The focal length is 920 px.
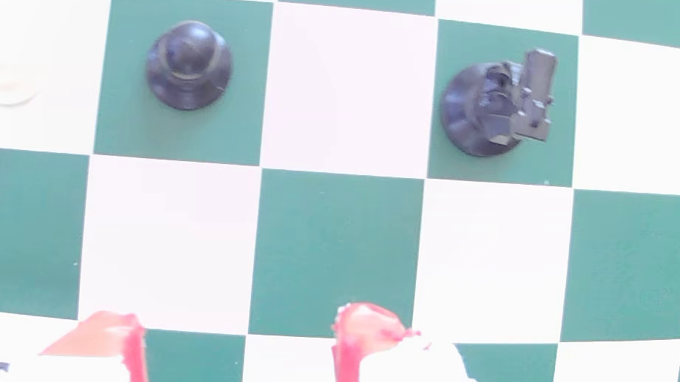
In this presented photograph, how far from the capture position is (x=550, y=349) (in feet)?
0.695

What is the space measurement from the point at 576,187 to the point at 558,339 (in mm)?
37

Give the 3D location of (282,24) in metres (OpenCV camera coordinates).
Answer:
(-0.013, -0.038, 0.203)

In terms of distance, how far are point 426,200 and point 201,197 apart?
5.1 centimetres

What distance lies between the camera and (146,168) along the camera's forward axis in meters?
0.198

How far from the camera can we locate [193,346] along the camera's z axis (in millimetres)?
198

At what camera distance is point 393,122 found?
0.678 ft

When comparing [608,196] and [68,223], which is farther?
[608,196]

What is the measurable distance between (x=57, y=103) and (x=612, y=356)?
146 millimetres

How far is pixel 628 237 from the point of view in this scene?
216mm

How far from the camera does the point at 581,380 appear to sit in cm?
21.3

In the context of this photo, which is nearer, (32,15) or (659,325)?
(32,15)

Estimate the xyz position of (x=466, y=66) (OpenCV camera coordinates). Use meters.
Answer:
(0.030, -0.029, 0.210)

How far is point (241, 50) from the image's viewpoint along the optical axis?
7.94 inches

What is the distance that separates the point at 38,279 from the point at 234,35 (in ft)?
0.230

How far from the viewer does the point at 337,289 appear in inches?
8.02

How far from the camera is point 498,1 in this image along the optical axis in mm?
212

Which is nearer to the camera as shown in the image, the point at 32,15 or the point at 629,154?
the point at 32,15

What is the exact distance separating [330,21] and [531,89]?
0.053 meters

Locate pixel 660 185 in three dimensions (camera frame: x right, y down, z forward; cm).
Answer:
(8.2, 0.0, 21.8)

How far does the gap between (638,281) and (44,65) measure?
0.151m
